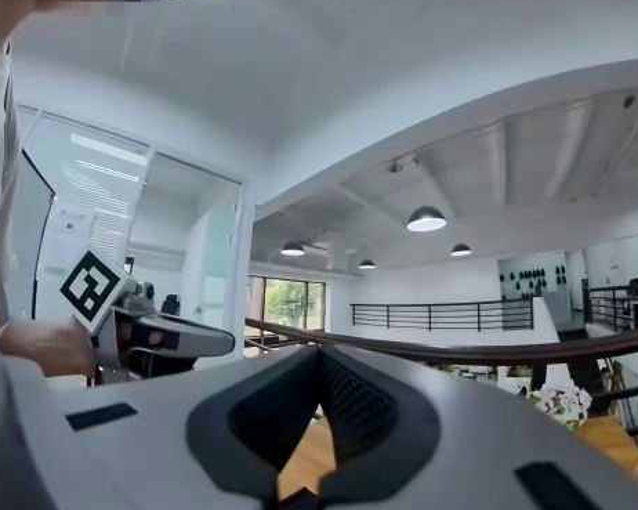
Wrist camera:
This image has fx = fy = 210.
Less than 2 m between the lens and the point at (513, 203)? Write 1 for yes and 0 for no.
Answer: 0
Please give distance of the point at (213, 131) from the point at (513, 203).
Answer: Around 7.05 m
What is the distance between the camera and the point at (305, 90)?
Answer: Around 2.03 m
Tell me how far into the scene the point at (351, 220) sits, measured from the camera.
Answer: Around 5.89 m
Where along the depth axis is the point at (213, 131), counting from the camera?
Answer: Around 1.83 m
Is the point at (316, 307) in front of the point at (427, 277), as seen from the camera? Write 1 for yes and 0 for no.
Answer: 0
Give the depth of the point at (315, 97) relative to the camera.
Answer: Around 1.87 m
